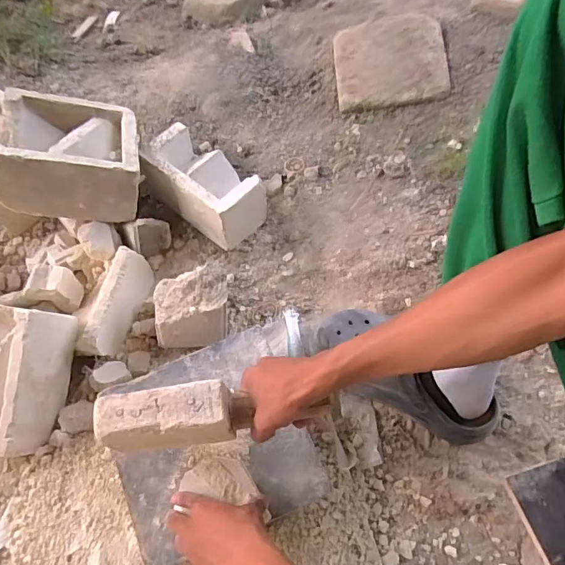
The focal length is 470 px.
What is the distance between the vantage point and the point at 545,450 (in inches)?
23.92

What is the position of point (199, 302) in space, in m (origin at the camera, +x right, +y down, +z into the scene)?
(-0.119, 0.032, 0.665)

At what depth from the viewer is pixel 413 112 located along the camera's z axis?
2.971 ft

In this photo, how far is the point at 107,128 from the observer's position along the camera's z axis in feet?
2.655

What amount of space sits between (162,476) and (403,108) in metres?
0.757

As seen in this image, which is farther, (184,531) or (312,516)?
(312,516)

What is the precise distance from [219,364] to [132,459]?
0.545 feet

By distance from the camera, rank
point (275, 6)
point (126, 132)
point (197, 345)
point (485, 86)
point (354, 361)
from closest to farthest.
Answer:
point (354, 361) → point (197, 345) → point (126, 132) → point (485, 86) → point (275, 6)

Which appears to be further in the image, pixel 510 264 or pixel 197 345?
pixel 197 345

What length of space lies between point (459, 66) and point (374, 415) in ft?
2.171

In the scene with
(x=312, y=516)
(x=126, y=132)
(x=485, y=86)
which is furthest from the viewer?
(x=485, y=86)

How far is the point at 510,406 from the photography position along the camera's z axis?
64.9cm

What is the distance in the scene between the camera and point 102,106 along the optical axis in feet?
2.693

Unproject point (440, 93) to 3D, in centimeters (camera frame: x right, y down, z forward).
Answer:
(28.0, -32.6, 89.3)

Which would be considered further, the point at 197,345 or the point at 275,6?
the point at 275,6

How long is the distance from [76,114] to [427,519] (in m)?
0.826

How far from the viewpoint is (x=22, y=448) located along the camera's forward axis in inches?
23.35

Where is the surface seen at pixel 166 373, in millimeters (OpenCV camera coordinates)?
(-159, 127, 622)

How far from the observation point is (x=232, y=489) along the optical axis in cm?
52.0

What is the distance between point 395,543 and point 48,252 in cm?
69.3

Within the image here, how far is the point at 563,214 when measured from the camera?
37.2cm

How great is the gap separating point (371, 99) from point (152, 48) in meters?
0.647

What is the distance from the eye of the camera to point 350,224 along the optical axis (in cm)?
82.2
